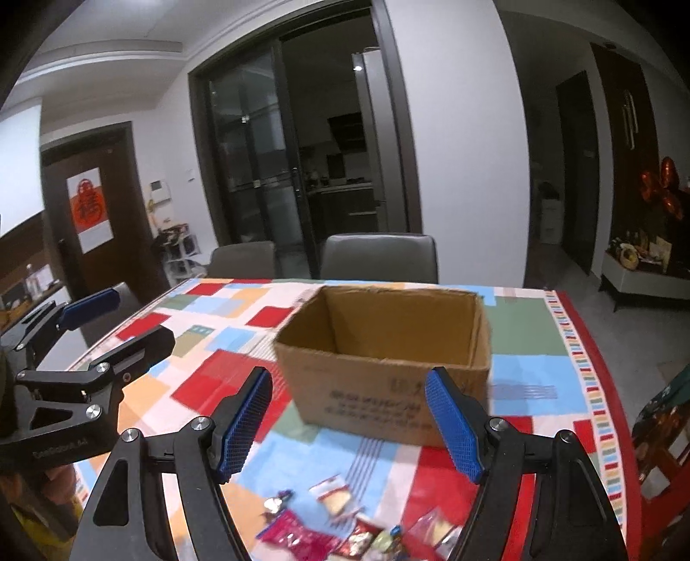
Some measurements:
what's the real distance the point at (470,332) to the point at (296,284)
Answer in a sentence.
The distance is about 23.0 inches.
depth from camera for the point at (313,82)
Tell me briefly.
Looks like 109.1 inches.
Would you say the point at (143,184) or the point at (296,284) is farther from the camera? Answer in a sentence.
That's the point at (143,184).
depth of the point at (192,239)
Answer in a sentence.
That's 78.9 inches.
